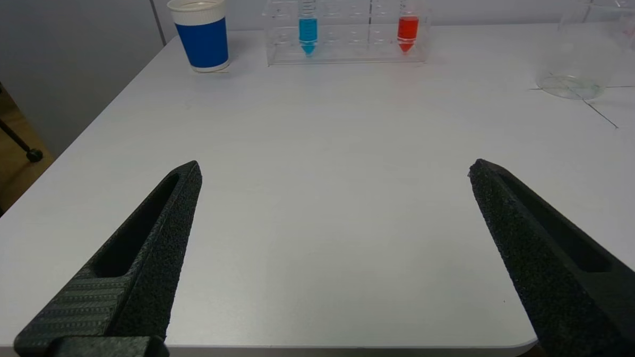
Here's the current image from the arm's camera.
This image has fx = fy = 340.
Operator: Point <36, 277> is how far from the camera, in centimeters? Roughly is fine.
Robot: The distance between the lens and point <36, 277> is 25 centimeters.
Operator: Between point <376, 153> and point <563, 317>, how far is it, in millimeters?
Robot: Measured in 3D, the distance from point <563, 317> to point <376, 153> is 285 millimeters.
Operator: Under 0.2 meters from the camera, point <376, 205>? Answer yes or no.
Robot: no
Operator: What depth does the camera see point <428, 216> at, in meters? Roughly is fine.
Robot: The z-distance from the camera to point <428, 216> is 0.29 meters.
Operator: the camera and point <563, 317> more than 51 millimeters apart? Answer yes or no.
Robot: yes
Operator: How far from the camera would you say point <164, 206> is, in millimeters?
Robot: Point <164, 206> has a depth from the camera of 95 millimeters.
